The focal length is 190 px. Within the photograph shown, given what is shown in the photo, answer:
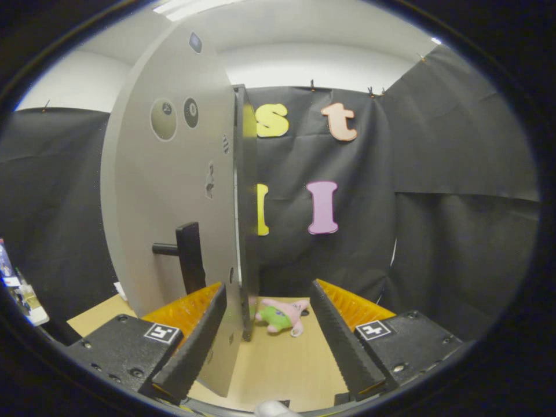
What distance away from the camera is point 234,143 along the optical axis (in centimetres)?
41.5

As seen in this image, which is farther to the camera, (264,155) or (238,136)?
(264,155)

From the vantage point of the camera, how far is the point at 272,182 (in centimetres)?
96.3

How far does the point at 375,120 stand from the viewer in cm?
88.4

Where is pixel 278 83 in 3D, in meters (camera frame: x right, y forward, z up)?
(0.027, 0.936, 0.920)

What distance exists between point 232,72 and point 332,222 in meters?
1.376

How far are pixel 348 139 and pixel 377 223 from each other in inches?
21.39

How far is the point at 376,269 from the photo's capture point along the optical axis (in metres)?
0.911

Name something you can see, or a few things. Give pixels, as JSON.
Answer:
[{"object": "dark vertical strip", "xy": [245, 220]}, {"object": "black bar handle", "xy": [189, 255]}, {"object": "light wooden floor", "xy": [278, 365]}]

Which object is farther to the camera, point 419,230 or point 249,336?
point 419,230

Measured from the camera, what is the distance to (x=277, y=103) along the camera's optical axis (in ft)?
3.040

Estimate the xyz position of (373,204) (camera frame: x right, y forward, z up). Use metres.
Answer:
(0.517, 0.915, 0.028)

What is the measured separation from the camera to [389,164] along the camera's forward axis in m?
0.893

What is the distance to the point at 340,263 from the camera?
952mm

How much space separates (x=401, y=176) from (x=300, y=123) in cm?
64.5

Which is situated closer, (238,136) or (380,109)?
(238,136)

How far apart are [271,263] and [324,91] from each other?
1224mm

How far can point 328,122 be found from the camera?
91.8 centimetres
